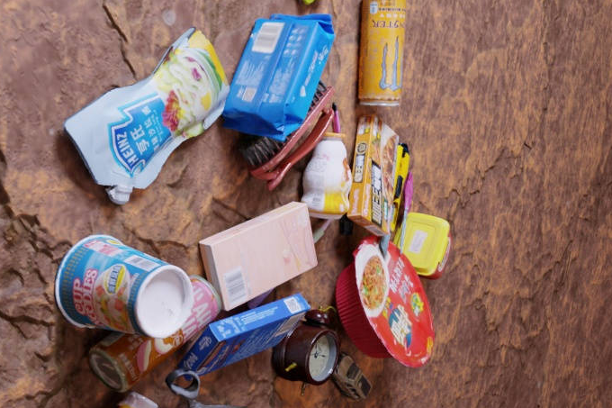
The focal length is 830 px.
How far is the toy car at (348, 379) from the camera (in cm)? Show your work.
Edge pixels: (337, 360), (366, 397)
Actual size across the view ≈ 6.8 cm
Size in pixels = √((366 − 337)² + (397 − 360)²) = 47 px
Distance = focal length × actual size / size in pixels = 830 × 6.8 / 47 = 120.1 cm
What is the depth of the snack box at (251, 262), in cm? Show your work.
Edge pixels: (206, 276), (312, 231)
Actual size across the view ≈ 13.8 cm
Size in pixels = √((312 − 206)² + (276 − 231)²) = 115 px
Distance = focal length × actual size / size in pixels = 830 × 13.8 / 115 = 99.6 cm
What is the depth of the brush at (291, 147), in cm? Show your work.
Edge pixels: (334, 88), (249, 173)
Actual size across the view ≈ 14.3 cm
Size in pixels = √((334 − 249)² + (173 − 88)²) = 120 px
Distance = focal length × actual size / size in pixels = 830 × 14.3 / 120 = 98.9 cm
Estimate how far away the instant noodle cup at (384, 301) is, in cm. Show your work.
Edge pixels: (365, 238), (418, 367)
Actual size across the view ≈ 19.5 cm
Size in pixels = √((418 − 365)² + (367 − 238)²) = 139 px
Distance = focal length × actual size / size in pixels = 830 × 19.5 / 139 = 116.4 cm
